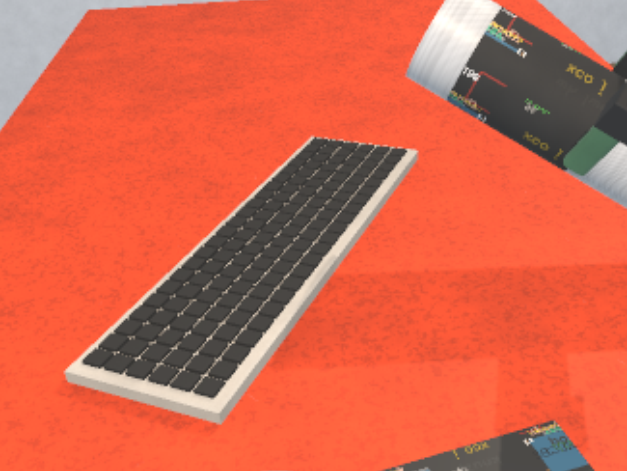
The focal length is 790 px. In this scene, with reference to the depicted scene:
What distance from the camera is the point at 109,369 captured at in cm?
57.6

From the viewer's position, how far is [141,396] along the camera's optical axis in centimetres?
56.0

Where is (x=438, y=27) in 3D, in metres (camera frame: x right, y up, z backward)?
(0.099, 0.163, -0.615)

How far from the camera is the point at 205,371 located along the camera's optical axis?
0.56 metres

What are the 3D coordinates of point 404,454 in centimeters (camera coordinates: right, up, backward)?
(5.9, -14.2, -50.5)

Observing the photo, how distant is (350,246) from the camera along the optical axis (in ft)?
2.35

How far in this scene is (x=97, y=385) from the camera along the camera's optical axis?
57.5cm

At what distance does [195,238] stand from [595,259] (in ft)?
1.21

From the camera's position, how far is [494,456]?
1.471ft

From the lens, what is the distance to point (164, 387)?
1.829 ft

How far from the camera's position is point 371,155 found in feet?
2.80

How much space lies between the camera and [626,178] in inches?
23.96

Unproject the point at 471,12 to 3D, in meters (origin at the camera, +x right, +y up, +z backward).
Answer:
(0.125, 0.175, -0.615)
